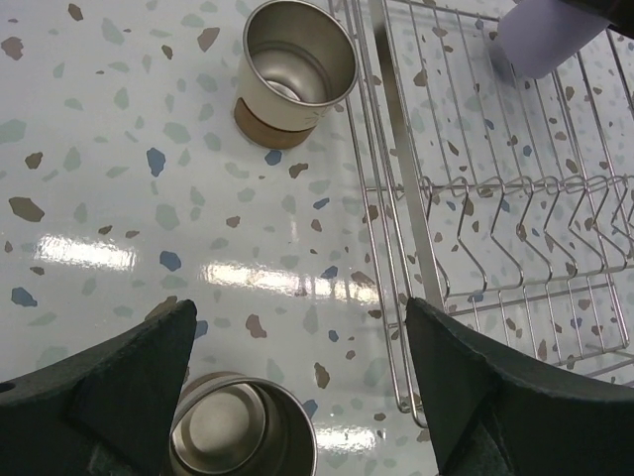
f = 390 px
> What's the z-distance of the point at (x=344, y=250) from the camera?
12.6 inches
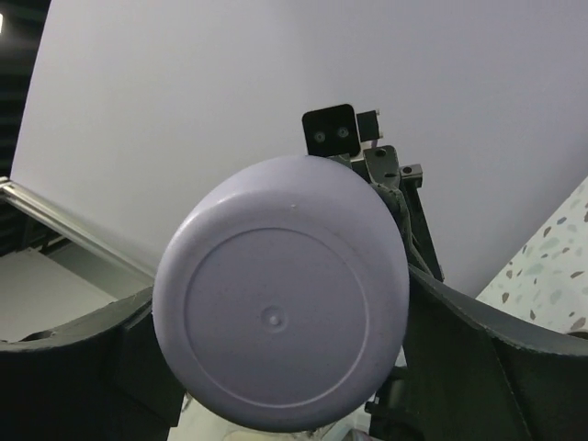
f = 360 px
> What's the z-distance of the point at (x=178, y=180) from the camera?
27.9 inches
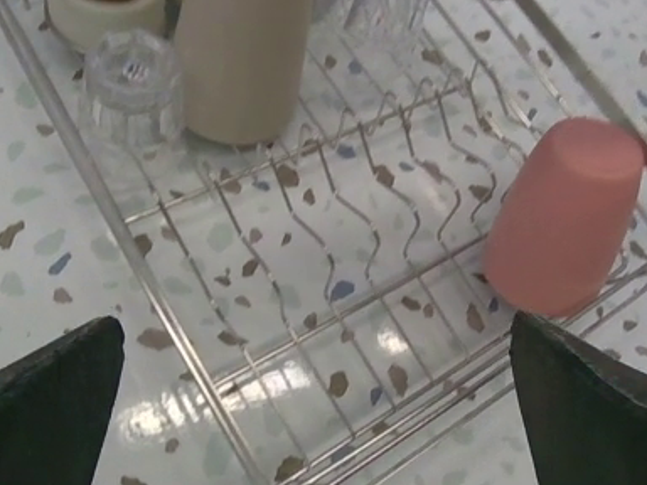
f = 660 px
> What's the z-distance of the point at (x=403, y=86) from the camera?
20.3 inches
